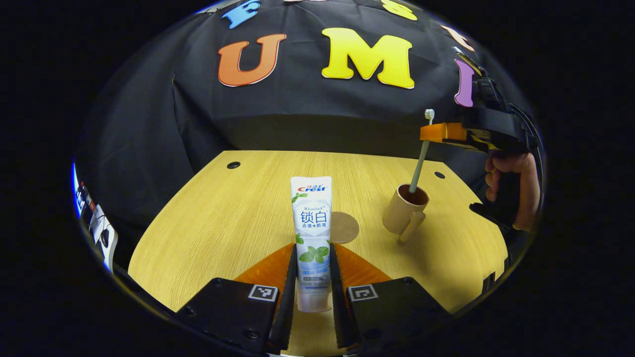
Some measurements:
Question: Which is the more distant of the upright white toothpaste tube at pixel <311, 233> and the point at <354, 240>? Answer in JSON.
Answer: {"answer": "point at <354, 240>"}

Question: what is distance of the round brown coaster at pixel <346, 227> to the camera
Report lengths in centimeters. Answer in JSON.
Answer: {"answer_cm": 31.5}

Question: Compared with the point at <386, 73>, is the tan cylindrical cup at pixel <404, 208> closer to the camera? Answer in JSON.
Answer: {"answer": true}

